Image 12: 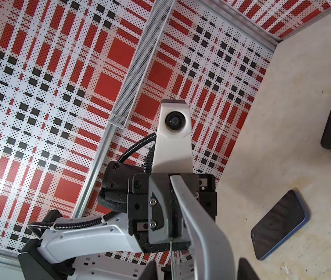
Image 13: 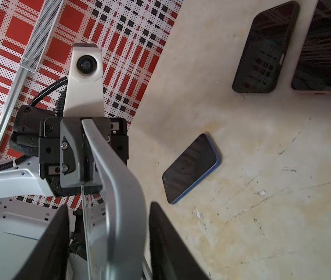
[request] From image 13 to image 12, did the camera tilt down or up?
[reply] Up.
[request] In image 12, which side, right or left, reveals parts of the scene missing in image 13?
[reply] Left.
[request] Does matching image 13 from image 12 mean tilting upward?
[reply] No.
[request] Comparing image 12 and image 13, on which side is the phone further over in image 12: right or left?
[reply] Right.
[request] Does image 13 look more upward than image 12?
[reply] No.
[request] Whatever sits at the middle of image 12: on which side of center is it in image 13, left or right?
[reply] Left.
